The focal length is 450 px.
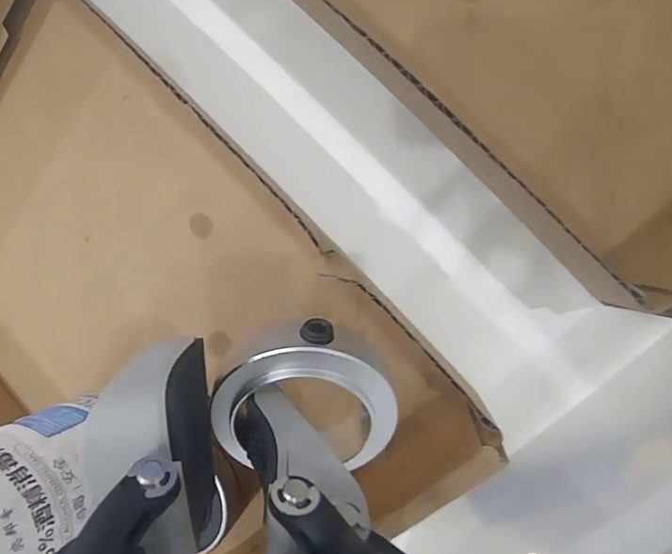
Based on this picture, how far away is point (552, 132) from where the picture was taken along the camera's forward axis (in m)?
0.190

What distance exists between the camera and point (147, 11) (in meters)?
0.219

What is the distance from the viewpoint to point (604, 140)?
18.7cm

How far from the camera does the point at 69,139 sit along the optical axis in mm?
225

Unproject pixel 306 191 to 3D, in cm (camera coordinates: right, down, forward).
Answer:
(-1.3, -3.6, 20.8)

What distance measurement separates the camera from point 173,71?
0.713 ft

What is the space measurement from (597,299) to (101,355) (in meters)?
0.225

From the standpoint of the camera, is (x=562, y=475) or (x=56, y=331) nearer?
(x=562, y=475)

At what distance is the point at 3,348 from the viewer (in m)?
0.238

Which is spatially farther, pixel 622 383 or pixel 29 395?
pixel 29 395

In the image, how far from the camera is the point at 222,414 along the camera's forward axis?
124mm

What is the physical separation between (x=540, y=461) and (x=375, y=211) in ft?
0.397

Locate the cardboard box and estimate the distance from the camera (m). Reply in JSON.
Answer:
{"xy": [83, 218], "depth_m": 0.225}

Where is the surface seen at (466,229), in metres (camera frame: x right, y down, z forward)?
(0.049, -0.017, 0.197)

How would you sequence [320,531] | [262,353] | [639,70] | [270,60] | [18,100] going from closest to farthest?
[320,531] < [262,353] < [639,70] < [270,60] < [18,100]

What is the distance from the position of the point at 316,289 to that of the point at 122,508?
0.457 ft

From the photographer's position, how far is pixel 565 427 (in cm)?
18.9

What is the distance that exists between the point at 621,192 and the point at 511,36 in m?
0.067

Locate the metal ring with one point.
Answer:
(318, 361)
